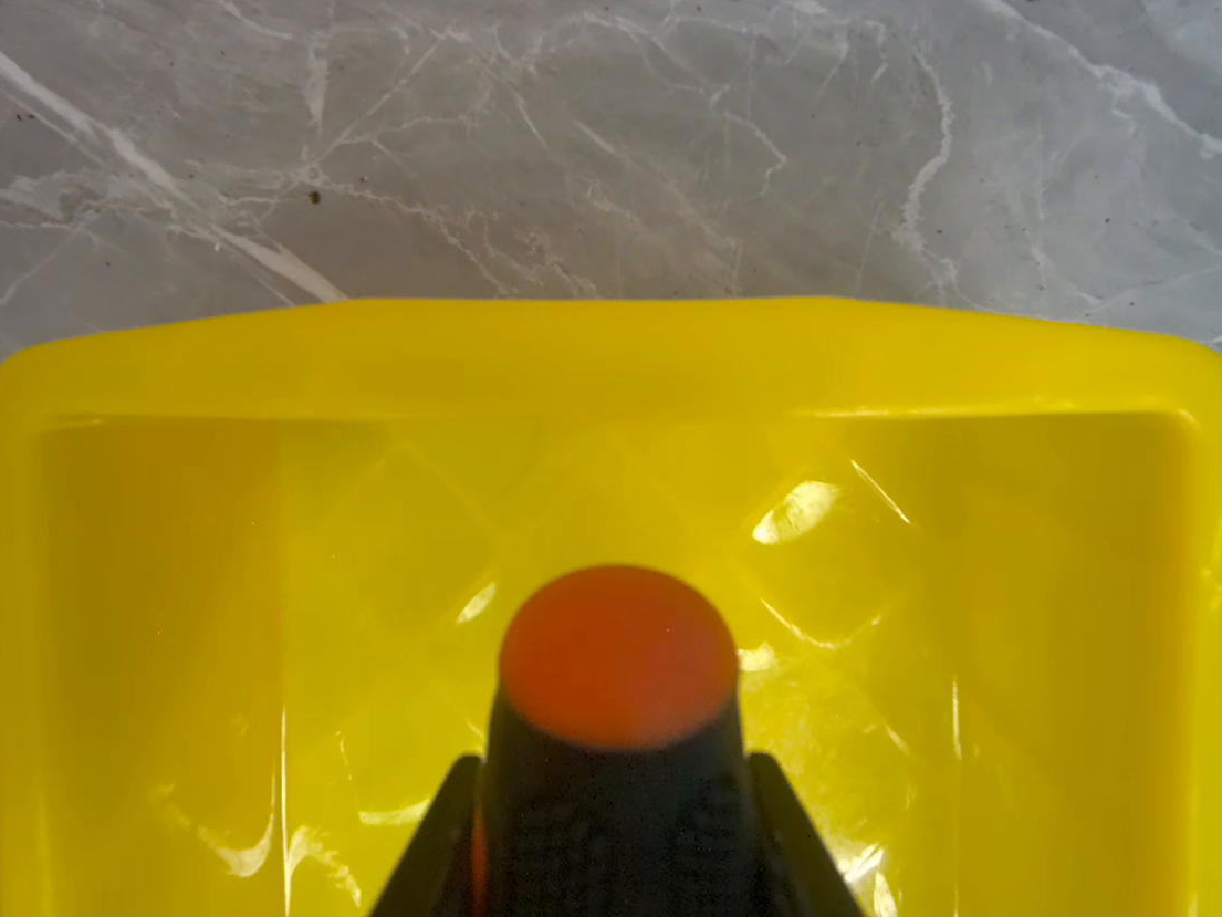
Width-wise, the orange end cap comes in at 0.021 metres.
